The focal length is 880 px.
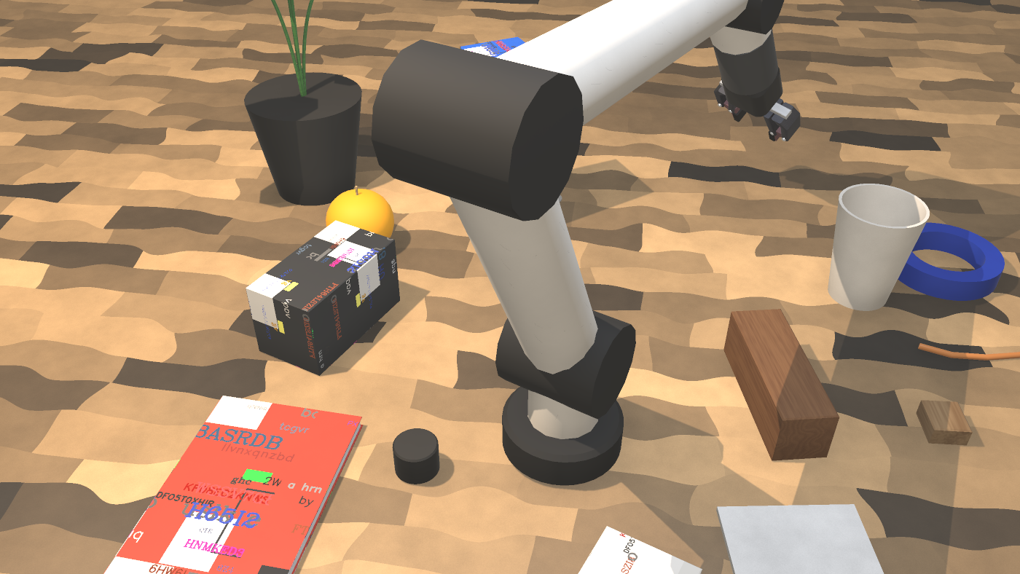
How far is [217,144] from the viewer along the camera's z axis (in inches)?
46.29

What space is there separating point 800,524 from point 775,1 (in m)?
0.44

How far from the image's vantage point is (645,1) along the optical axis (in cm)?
58.8

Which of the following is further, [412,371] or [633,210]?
[633,210]

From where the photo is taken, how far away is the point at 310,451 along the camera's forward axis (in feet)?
2.36

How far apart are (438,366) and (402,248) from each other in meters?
0.20

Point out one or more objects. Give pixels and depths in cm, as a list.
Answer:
- cylinder (416, 456): 69.3 cm

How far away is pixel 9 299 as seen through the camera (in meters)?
0.90

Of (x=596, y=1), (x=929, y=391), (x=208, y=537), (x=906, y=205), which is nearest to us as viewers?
(x=208, y=537)

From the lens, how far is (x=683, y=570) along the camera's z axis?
60.5cm

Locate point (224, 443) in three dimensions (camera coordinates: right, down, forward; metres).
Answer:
(-0.236, 0.130, 0.727)

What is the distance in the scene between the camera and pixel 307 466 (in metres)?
0.71

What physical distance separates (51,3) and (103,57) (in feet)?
1.05

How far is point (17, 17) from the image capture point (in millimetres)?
1562

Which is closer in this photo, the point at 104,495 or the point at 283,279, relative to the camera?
the point at 104,495

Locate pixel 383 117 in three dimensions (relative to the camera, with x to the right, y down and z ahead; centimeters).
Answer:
(-6.4, -8.6, 44.3)

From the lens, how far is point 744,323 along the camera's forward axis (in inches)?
31.37

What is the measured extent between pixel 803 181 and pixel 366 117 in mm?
600
